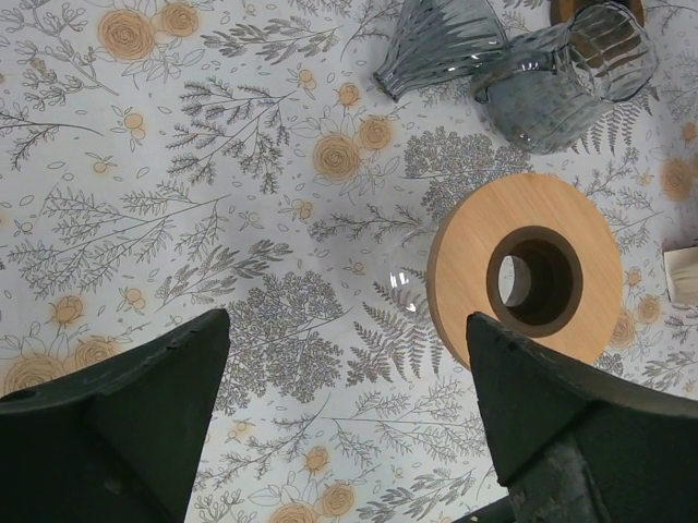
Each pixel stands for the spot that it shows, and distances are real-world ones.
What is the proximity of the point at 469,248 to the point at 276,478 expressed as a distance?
0.805ft

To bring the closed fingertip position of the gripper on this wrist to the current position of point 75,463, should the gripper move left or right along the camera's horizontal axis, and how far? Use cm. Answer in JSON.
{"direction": "left", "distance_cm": 4.2}

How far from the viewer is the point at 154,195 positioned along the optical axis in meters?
0.320

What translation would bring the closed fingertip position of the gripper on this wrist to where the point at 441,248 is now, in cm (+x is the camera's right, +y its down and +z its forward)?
(4.8, -2.8, 6.9)

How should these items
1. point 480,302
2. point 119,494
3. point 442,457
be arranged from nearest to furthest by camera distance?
1. point 119,494
2. point 480,302
3. point 442,457

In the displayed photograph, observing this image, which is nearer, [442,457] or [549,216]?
[549,216]

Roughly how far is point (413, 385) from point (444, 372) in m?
0.030

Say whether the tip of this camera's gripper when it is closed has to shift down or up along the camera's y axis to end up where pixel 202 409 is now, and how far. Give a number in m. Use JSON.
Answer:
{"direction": "down", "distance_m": 0.023}

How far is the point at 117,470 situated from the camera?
79mm

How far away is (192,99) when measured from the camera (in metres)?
0.328

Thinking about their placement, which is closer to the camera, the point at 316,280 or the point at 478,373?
the point at 478,373

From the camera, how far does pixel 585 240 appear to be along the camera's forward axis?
24.0cm

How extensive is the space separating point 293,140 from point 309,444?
0.814 ft

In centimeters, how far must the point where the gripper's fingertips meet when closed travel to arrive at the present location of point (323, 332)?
20.4

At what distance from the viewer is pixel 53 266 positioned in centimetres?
30.3

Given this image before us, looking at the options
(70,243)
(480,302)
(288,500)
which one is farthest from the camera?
(288,500)

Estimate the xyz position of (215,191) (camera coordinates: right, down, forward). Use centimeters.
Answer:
(-10.5, -5.8, 33.1)

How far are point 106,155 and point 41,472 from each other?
0.308 metres

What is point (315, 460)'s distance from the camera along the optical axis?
345mm

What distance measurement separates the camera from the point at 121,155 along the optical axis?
12.40 inches

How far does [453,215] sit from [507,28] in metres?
0.282

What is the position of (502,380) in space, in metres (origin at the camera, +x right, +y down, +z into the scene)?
(0.041, 0.031, 0.113)

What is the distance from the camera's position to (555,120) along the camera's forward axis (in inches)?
13.54

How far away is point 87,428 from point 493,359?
9.8 cm

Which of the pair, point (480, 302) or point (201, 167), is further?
point (201, 167)

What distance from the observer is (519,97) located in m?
0.346

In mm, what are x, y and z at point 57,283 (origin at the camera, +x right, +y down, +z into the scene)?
(-211, 13, 303)
